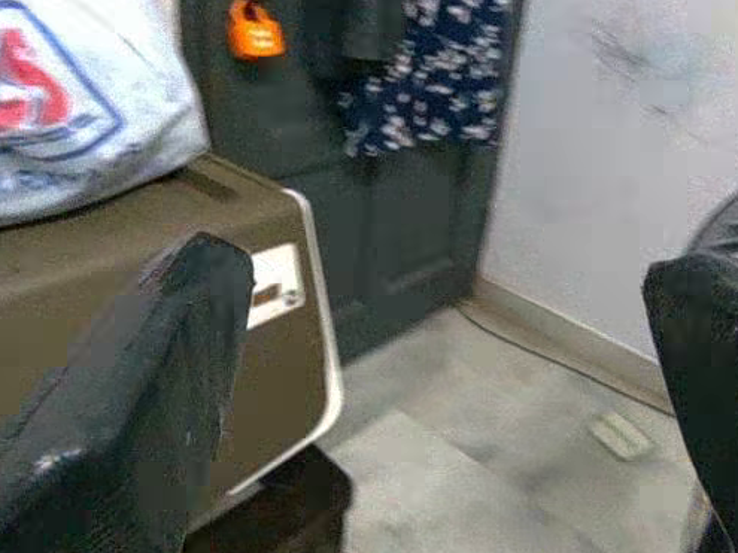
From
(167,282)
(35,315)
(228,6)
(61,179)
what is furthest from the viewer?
(228,6)

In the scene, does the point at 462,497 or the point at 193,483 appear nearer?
the point at 193,483

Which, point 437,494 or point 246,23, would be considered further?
point 437,494

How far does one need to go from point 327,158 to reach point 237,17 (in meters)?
0.303

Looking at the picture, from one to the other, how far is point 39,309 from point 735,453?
1.193ft

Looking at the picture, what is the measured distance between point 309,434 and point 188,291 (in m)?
0.453

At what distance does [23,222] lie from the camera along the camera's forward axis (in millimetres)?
443

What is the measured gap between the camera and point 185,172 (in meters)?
0.516

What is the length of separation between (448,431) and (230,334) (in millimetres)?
1173

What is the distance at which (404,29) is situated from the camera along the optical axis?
1.004 meters

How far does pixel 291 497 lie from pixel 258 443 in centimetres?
11.7

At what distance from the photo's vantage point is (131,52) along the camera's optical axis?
1.510 ft

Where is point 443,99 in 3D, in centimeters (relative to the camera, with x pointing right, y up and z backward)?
(14.5, 34.6, -116.5)

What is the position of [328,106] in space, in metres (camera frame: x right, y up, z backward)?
(-0.070, 0.293, -1.039)

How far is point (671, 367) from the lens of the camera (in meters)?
0.093

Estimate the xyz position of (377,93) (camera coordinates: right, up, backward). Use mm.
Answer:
(15, 314, -1027)

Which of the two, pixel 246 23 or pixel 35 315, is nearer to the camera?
pixel 35 315

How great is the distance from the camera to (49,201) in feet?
1.422

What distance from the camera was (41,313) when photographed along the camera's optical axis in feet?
1.169

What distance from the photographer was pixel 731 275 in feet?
0.268

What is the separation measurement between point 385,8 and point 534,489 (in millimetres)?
860

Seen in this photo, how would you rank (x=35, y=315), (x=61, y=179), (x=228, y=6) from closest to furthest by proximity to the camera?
(x=35, y=315)
(x=61, y=179)
(x=228, y=6)

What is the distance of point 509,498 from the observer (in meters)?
1.082
